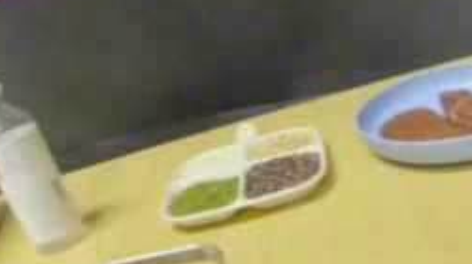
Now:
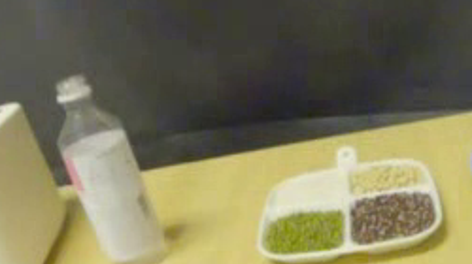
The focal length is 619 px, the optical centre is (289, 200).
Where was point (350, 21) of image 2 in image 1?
[247, 13]
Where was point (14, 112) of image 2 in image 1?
out of view
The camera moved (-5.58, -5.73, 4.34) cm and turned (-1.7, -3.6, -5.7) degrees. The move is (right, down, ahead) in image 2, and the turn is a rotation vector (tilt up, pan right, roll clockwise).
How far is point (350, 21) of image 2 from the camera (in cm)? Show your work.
Match in image 1: (247, 13)
Lens distortion: too large to triangulate
Estimated depth ≈ 79.5 cm
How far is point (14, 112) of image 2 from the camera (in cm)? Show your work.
Match in image 1: out of view, so can't triangulate
Estimated depth ≈ 64.8 cm
